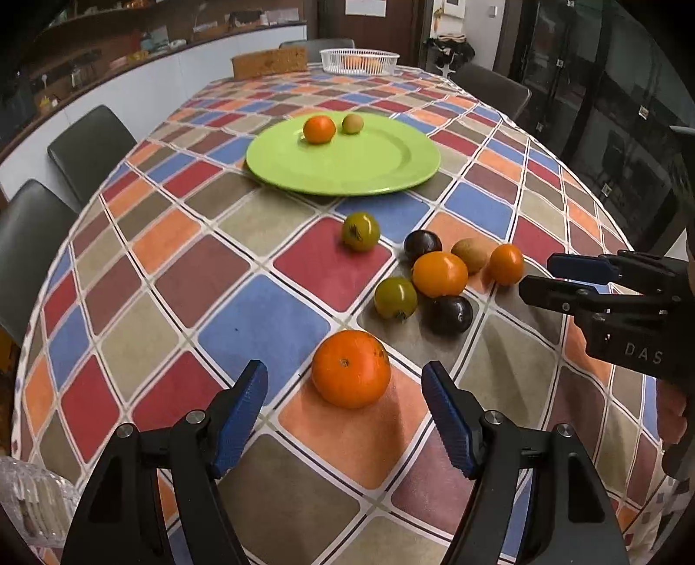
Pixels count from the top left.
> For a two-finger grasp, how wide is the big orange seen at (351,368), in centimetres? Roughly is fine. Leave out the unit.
4
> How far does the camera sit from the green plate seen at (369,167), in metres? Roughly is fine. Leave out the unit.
0.26
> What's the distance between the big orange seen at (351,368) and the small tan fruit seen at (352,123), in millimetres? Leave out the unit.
313
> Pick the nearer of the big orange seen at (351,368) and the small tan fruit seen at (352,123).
big orange
